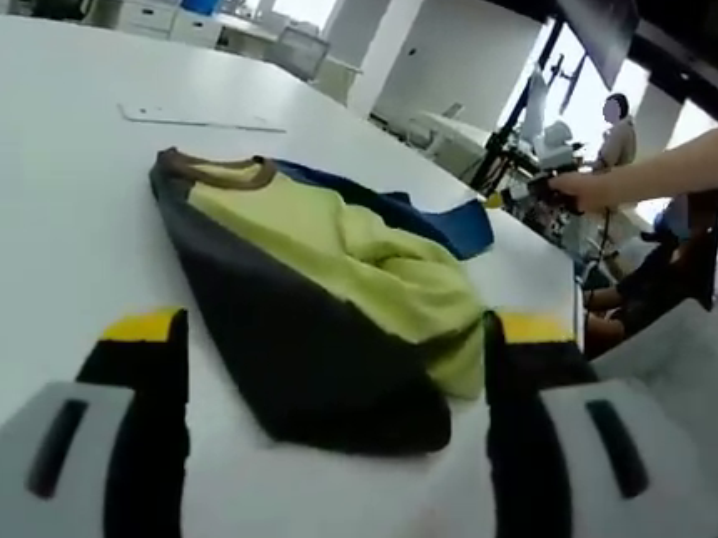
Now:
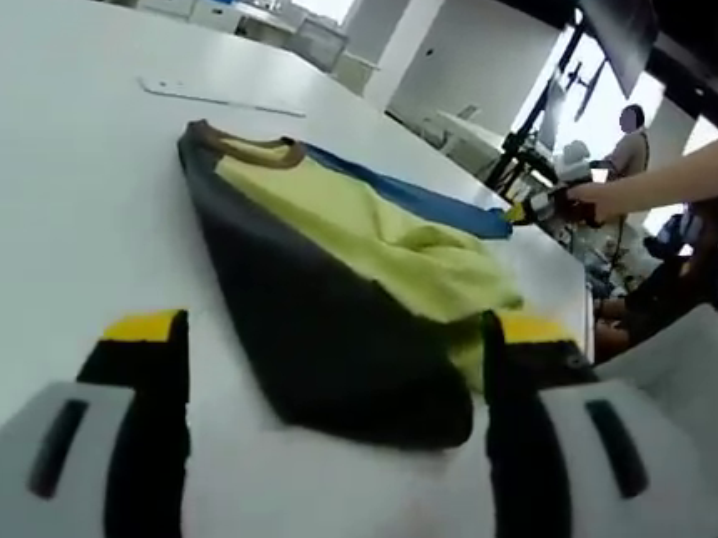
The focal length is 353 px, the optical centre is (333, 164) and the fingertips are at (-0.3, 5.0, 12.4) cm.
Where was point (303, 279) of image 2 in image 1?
[279, 300]
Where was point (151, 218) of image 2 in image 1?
[129, 241]
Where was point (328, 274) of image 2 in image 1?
[303, 295]
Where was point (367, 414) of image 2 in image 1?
[349, 429]
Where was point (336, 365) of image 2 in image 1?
[315, 383]
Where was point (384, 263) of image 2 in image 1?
[357, 283]
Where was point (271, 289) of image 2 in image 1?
[247, 312]
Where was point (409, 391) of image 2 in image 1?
[387, 406]
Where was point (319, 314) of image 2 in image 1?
[295, 335]
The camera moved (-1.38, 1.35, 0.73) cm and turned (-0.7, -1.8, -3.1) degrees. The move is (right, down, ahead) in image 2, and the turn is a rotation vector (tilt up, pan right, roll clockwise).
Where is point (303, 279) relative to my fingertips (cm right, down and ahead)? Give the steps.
Match in image 1: (279, 300)
Lens distortion: too large to triangulate
Estimated depth ~ 20.2 cm
Right of the camera ~ -1.8 cm
Down from the camera ~ 6.9 cm
From the fingertips = (right, down, depth) - fingertips = (-1.8, 6.9, 20.2) - (-0.3, 5.0, 12.4) = (-1.5, 1.9, 7.8) cm
Would the fingertips close on that exact spot? no
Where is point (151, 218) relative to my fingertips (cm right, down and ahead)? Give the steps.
Match in image 1: (129, 241)
Lens distortion: too large to triangulate
Estimated depth ~ 22.0 cm
Right of the camera ~ -12.7 cm
Down from the camera ~ 3.8 cm
From the fingertips = (right, down, depth) - fingertips = (-12.7, 3.8, 22.0) - (-0.3, 5.0, 12.4) = (-12.4, -1.2, 9.6) cm
Would the fingertips close on that exact spot? no
